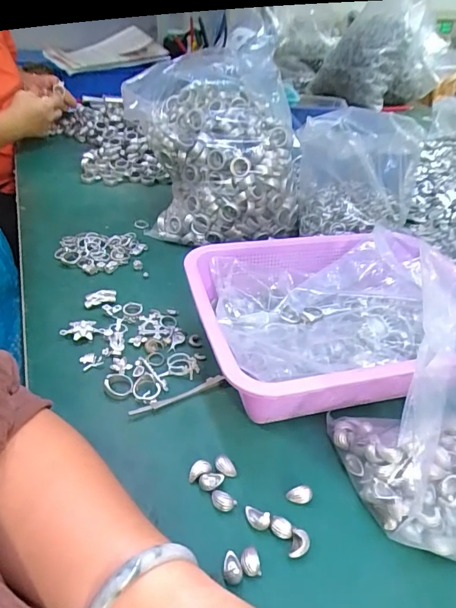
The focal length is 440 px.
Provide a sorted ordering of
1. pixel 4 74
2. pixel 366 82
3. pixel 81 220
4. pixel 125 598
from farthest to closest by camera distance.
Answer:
pixel 366 82, pixel 4 74, pixel 81 220, pixel 125 598

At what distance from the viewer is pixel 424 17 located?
1365 millimetres

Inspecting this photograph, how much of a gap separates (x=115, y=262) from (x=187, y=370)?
0.697 feet

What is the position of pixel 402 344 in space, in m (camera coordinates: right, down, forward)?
(0.171, 0.040, 0.428)

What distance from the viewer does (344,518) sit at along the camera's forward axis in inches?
13.28

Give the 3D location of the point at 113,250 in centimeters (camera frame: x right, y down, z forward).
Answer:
(-15.7, -7.3, 59.5)

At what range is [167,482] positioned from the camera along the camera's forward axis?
347mm

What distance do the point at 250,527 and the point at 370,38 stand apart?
1489mm

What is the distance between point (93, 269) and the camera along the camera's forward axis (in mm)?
563

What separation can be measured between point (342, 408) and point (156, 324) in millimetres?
218

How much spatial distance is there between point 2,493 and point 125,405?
0.153 meters

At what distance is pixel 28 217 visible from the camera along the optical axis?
0.665m

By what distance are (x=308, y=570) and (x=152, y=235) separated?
482 millimetres

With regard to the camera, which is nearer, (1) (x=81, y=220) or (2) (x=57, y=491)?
(2) (x=57, y=491)

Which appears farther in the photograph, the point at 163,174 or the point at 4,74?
the point at 4,74

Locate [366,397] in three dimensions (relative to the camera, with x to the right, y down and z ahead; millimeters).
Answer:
(130, 88, 410)

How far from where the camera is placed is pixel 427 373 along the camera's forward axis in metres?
0.342

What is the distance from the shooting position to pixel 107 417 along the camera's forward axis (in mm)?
392

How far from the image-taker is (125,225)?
674 millimetres

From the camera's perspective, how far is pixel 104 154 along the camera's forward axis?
0.811 m

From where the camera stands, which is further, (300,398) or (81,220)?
(81,220)

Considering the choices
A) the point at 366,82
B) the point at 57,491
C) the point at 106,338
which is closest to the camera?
the point at 57,491

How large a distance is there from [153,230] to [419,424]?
459 millimetres
